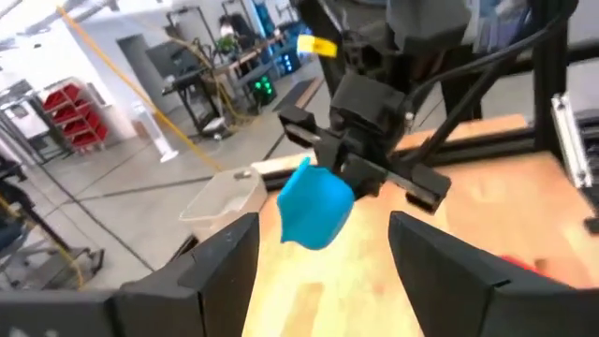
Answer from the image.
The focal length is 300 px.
fingertips—the light-blue cup @ (314, 200) distance?
around 113 mm
